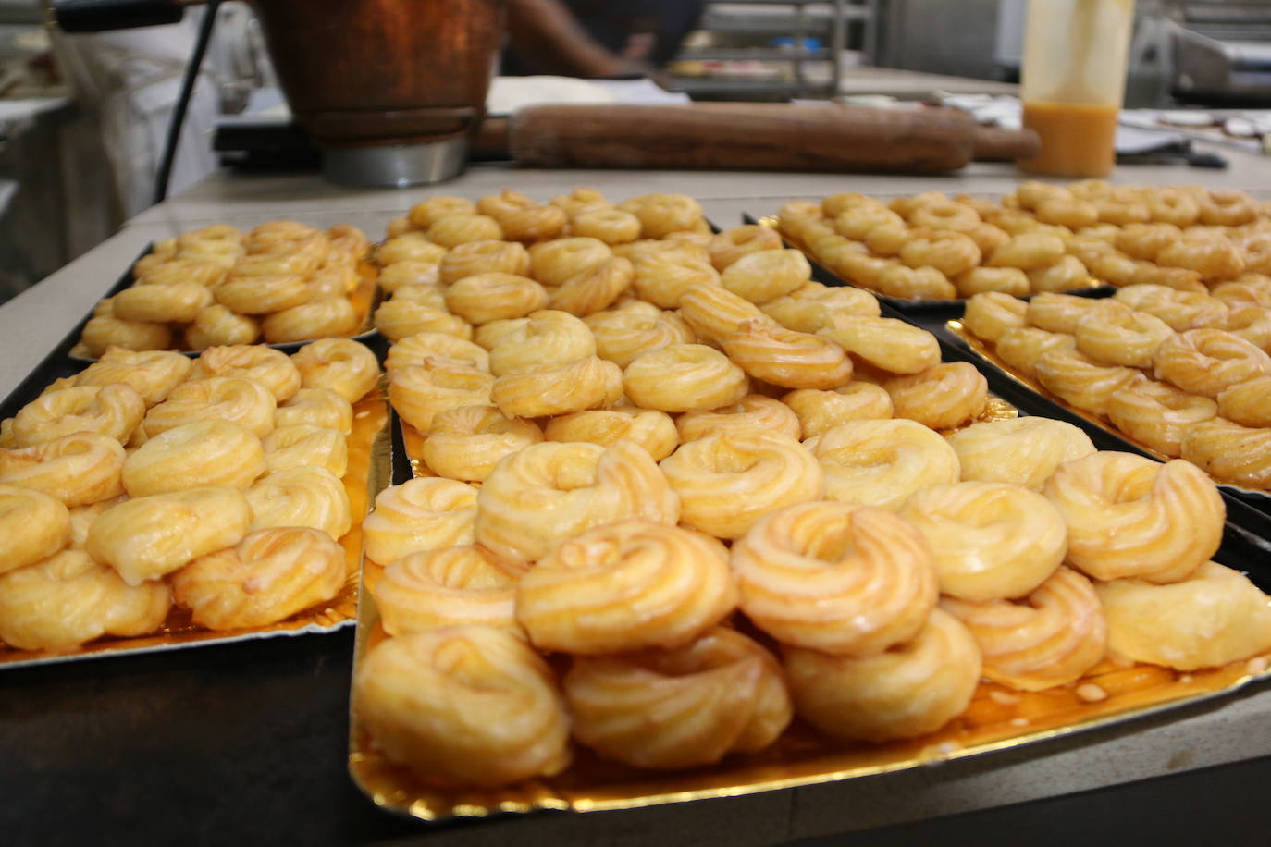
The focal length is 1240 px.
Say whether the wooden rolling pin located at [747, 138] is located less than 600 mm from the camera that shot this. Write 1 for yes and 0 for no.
0
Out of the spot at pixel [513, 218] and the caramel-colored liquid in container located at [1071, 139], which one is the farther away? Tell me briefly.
That's the caramel-colored liquid in container located at [1071, 139].
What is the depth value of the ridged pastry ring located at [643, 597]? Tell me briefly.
I'd say 373 mm.
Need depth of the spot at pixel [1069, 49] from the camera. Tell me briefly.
The depth is 938 mm.
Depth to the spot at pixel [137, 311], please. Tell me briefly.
613 mm, roughly.
